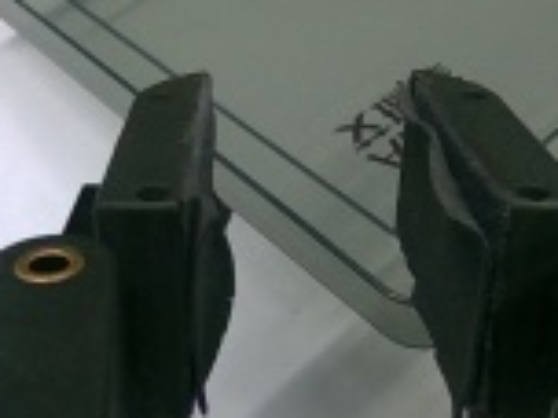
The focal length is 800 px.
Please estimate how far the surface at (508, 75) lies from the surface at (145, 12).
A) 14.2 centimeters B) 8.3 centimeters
B

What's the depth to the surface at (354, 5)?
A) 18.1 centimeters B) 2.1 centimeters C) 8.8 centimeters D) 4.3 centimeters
A

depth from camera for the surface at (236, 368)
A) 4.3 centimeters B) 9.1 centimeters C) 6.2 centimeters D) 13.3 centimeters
D

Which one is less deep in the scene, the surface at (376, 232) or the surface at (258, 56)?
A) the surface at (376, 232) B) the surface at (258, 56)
A

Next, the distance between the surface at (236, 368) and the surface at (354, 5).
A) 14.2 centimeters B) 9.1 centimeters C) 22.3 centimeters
B

